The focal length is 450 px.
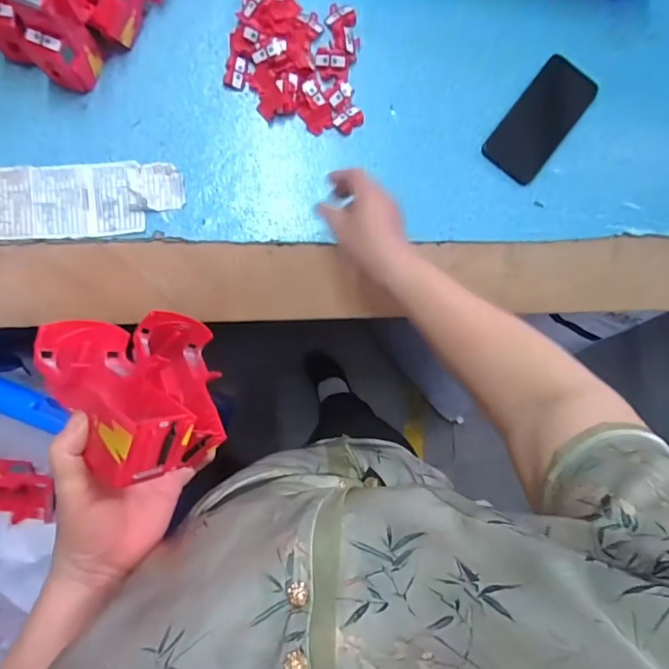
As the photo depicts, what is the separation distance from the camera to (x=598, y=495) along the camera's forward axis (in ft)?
0.76

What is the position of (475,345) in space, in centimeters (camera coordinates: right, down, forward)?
(11.8, 0.9, 37.6)

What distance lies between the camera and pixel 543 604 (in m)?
0.17

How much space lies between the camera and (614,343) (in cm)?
127.8

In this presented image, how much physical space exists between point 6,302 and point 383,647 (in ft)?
1.84

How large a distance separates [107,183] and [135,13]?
20.2 centimetres

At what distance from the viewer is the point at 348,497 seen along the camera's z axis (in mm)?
255

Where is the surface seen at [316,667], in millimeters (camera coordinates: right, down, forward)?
(-7, 131, 176)

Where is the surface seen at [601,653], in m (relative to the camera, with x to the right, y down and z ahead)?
(0.090, 0.108, 0.151)

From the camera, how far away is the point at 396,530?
222mm

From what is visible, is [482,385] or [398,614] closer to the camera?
[398,614]

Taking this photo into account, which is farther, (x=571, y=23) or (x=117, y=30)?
(x=571, y=23)

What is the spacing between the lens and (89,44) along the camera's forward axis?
20.29 inches

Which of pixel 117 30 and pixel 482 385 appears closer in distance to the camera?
pixel 482 385

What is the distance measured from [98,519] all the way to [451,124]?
0.57 m

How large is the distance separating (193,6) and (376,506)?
629mm

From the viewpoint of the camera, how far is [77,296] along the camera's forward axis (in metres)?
0.53

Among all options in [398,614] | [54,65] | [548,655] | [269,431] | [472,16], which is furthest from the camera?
[269,431]

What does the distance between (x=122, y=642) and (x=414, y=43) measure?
66.4 cm

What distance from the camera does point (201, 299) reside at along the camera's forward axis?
21.58 inches

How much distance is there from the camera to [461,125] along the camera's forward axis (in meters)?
0.57

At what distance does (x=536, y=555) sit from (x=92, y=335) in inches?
13.65

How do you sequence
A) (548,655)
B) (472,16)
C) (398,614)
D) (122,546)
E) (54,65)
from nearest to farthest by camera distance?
(548,655) → (398,614) → (122,546) → (54,65) → (472,16)
